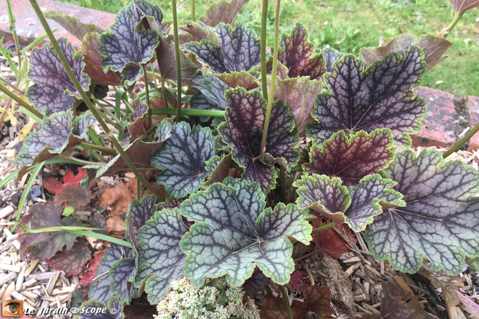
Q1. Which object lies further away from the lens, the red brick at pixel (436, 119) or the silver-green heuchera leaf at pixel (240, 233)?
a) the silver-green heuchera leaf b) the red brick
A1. b

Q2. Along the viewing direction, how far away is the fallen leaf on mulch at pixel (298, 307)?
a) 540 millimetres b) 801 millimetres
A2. a

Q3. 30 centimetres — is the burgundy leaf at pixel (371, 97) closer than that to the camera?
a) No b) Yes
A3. a

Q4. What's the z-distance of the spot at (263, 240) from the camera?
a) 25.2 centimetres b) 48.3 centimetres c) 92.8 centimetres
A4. b

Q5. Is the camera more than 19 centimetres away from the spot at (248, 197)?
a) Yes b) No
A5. a

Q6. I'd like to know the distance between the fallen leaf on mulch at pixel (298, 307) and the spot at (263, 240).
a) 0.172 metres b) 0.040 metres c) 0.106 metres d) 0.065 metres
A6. c

